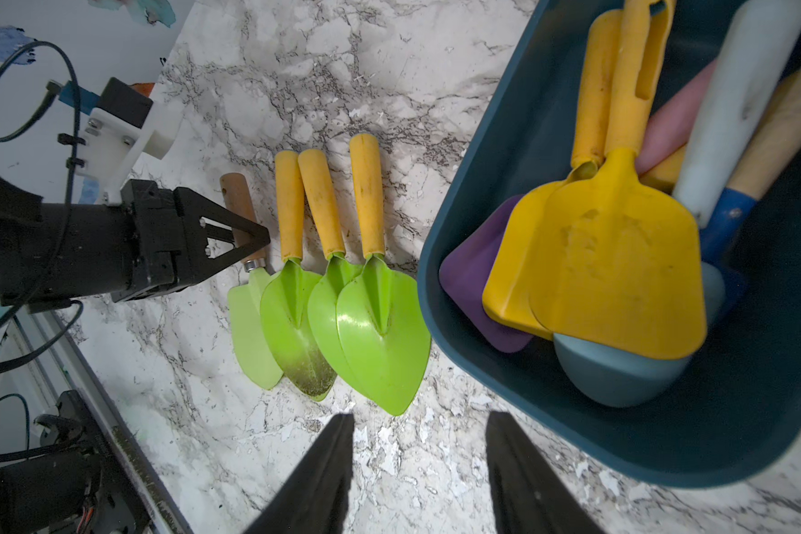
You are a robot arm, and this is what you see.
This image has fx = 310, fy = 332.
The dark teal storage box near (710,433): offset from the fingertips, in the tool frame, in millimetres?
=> Move 130 mm to the right, 35 mm down and 26 mm forward.
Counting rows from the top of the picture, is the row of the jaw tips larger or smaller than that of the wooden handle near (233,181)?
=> The row number is larger for the jaw tips.
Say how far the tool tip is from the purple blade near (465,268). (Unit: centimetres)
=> I estimate 11.1 cm.
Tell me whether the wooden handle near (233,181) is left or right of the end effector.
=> Pretty sure it's left.
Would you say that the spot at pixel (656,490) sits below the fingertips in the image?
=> Yes.
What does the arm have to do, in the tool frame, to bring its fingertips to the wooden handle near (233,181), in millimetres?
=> In the end effector's own frame, reaching the wooden handle near (233,181) takes a move of 169 mm to the left, 22 mm up and 222 mm forward.
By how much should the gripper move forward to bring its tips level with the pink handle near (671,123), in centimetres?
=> About 12.0 cm along the axis.
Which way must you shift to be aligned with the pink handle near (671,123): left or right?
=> Easy: right.
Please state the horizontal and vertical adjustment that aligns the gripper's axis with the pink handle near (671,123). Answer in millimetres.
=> The sideways and vertical offset from the gripper's axis to the pink handle near (671,123) is 141 mm to the right and 76 mm up.
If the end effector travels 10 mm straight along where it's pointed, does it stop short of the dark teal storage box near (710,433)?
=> yes
